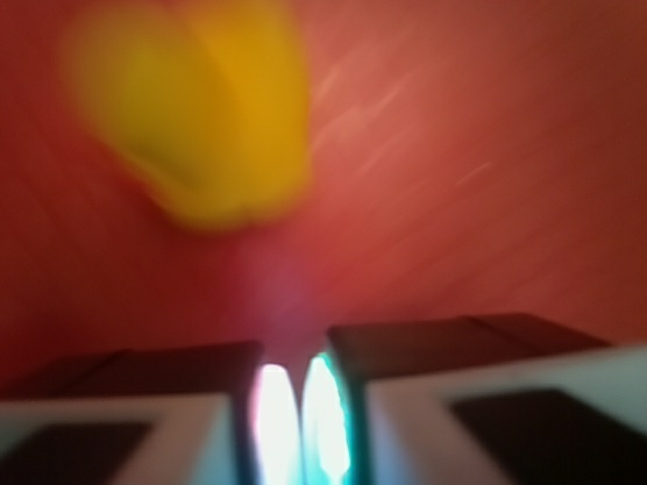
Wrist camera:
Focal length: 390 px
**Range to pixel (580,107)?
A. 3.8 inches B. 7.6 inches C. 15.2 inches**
A. 3.8 inches

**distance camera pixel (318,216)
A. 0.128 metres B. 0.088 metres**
B. 0.088 metres

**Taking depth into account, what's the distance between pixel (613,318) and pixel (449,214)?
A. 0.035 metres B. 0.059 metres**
B. 0.059 metres

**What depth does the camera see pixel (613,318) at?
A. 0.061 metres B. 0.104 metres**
B. 0.104 metres

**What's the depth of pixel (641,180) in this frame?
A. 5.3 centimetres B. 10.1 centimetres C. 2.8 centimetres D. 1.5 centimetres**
B. 10.1 centimetres

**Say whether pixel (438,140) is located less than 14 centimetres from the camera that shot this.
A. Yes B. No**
A. Yes

